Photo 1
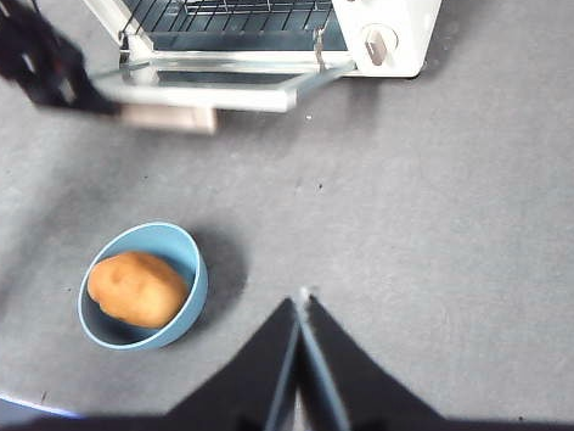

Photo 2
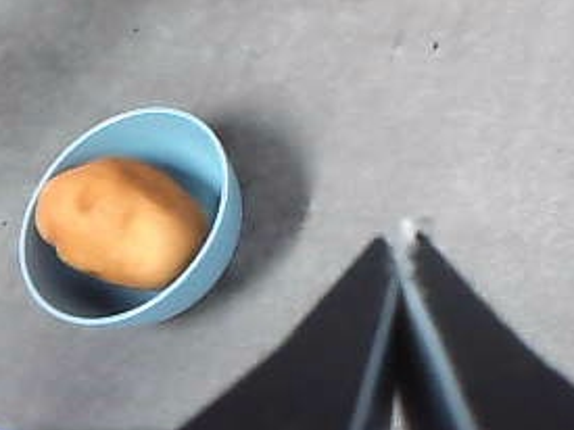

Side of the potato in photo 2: left.
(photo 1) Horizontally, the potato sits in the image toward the left.
